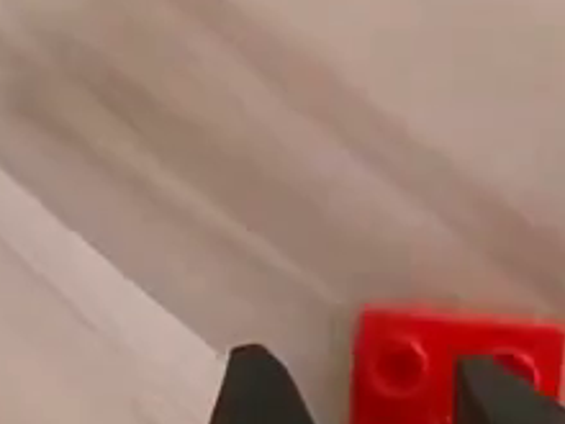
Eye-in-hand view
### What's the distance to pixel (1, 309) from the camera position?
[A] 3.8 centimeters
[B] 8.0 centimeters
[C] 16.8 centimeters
C

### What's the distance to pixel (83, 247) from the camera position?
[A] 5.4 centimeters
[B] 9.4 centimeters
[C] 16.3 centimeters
C

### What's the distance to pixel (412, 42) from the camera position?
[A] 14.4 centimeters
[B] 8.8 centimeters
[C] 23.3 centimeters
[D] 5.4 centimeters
A

